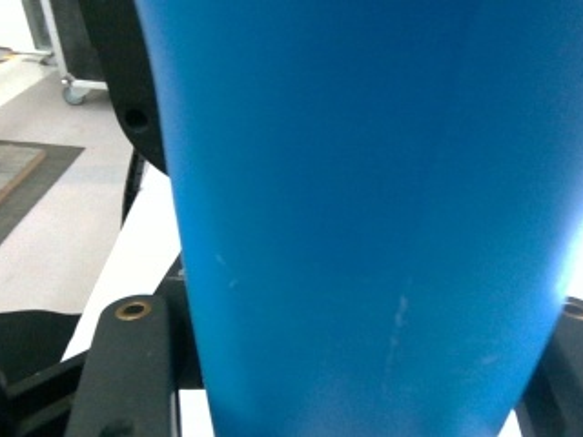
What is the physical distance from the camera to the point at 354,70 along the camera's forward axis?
35 millimetres

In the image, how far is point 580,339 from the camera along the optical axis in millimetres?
68

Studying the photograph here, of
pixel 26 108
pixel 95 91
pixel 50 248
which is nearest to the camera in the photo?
pixel 50 248

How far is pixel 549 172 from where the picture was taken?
0.040m

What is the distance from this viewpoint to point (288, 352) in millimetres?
55

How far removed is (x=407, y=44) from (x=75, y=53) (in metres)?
2.114

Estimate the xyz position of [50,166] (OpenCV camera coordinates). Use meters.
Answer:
(-0.881, -0.189, 1.435)

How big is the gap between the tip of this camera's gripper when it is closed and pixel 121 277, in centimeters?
16.3

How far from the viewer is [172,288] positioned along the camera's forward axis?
0.087m

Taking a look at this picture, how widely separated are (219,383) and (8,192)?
5.003 ft

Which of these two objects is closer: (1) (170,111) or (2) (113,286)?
(1) (170,111)

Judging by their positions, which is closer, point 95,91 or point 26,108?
point 26,108

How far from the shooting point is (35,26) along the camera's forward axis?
2219 mm

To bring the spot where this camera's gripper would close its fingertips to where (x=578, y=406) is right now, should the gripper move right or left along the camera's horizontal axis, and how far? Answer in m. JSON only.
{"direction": "right", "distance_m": 0.033}

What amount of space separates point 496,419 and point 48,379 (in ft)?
0.255

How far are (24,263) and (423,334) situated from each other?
1.265 m

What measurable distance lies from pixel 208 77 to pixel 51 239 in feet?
4.296

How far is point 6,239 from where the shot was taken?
112.9cm

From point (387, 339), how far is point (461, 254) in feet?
0.050

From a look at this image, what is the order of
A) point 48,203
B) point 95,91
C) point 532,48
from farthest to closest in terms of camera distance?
point 95,91 → point 48,203 → point 532,48

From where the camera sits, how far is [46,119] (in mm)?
1717

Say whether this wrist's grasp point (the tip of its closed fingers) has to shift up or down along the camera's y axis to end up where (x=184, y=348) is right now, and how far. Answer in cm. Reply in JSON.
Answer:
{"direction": "down", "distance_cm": 1.9}

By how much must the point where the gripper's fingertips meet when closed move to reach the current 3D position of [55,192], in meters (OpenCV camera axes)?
(-0.799, -0.095, 1.207)

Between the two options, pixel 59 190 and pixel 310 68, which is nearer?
pixel 310 68

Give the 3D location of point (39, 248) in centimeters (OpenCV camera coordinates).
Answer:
(-71.4, 8.5, 111.4)

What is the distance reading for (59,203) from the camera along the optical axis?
1.277m

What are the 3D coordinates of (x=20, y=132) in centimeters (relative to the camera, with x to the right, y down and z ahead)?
(-111.0, -35.5, 161.1)
